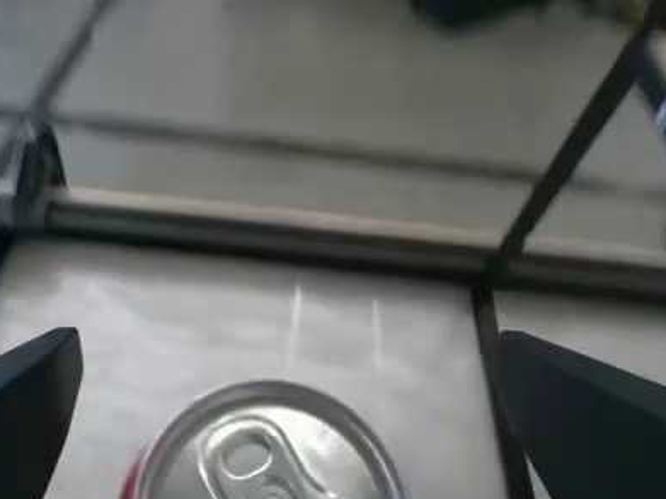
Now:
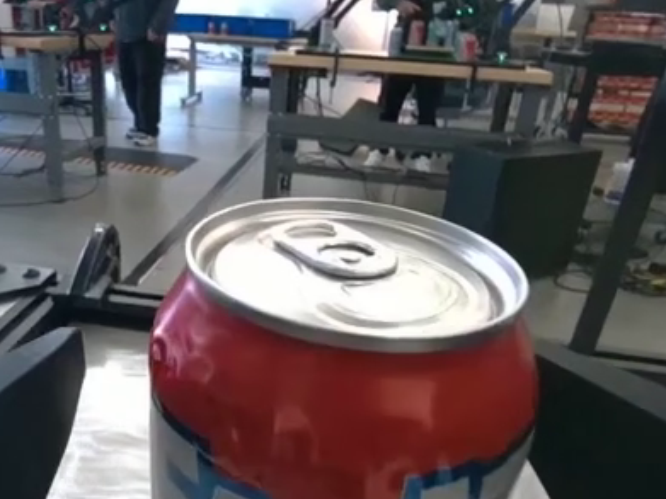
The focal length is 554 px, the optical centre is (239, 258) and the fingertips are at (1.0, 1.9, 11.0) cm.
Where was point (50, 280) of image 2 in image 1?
out of view
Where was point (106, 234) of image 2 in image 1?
[36, 140]
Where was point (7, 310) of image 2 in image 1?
out of view
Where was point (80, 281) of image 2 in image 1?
[20, 207]
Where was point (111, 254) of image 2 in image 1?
[49, 156]
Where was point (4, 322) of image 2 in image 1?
out of view
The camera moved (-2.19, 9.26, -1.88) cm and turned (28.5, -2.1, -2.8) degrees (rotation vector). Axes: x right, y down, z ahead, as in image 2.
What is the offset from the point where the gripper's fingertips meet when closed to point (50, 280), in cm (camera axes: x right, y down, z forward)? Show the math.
Same point in image 1: out of view, so can't triangulate
Depth ≈ 28.3 cm
Right of the camera = (x − centre x) × depth ÷ focal length = (50 − 239) × 28.3 ÷ 554 = -9.7 cm
Down from the camera = (y − centre y) × depth ÷ focal length = (280 − 258) × 28.3 ÷ 554 = 1.1 cm
From the fingertips = (right, down, depth) − fingertips = (-9.7, 1.1, 28.3) − (1.0, 1.9, 11.0) = (-10.7, -0.8, 17.3) cm
Between the fingers? no
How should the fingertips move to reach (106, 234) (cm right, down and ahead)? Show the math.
Same point in image 1: (36, 140)
Lens distortion: small
Without the rotation = (36, 140) rotated by (-28.5, 2.1, 2.8) degrees = (55, 412)
Parallax in y = 412 − 234 = 178 px
Pixels from centre = 412 − 258 = 154 px
Depth = (focal length × move down − pixels from centre × move ahead) ÷ parallax = (554 × 9.26 − 154 × (-1.88)) ÷ 178 = (5130.04 − (-289.52)) ÷ 178 = 5419.56 ÷ 178 = 30.4 cm
Right of the camera = (x − centre x) × depth ÷ focal length = (106 − 239) × 30.4 ÷ 554 = -7.3 cm
Down from the camera = (y − centre y) × depth ÷ focal length = (234 − 258) × 30.4 ÷ 554 = -1.3 cm
From the fingertips = (right, down, depth) − fingertips = (-7.3, -1.3, 30.4) − (1.0, 1.9, 11.0) = (-8.3, -3.2, 19.4) cm
Between the fingers? no
